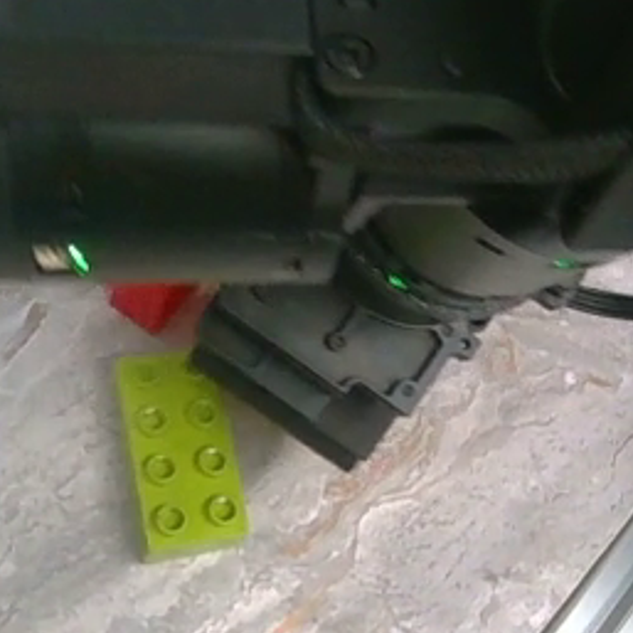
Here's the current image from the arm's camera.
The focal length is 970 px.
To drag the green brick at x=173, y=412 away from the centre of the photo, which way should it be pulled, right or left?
left
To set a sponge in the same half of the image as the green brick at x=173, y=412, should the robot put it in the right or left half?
left
